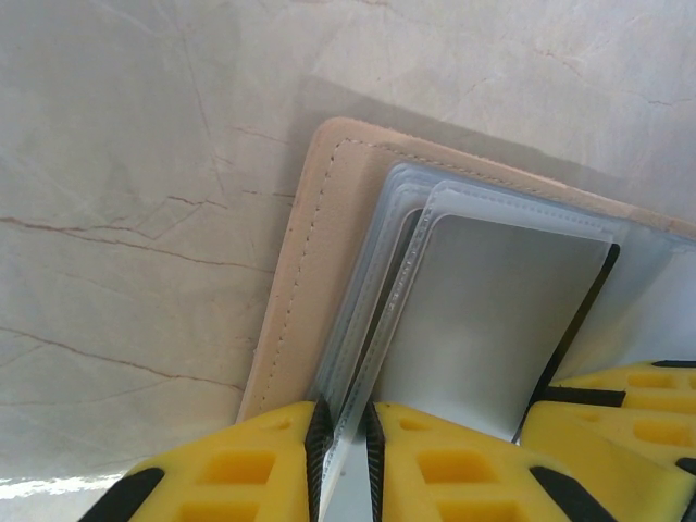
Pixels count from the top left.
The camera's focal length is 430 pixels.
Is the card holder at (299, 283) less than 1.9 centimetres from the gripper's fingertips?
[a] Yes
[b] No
b

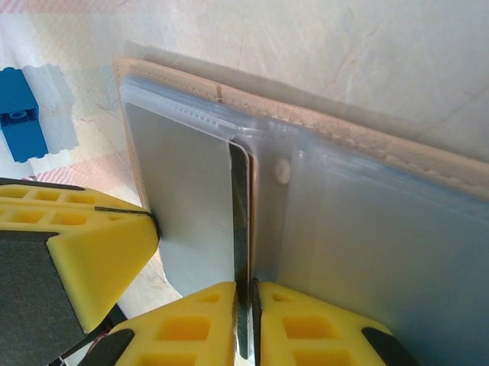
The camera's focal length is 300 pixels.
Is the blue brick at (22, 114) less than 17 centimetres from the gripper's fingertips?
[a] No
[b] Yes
a

